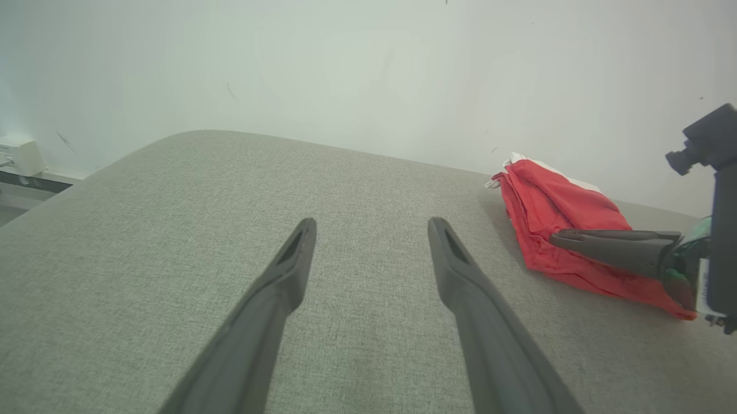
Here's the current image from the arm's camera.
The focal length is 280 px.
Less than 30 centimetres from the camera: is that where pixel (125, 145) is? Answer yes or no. No.
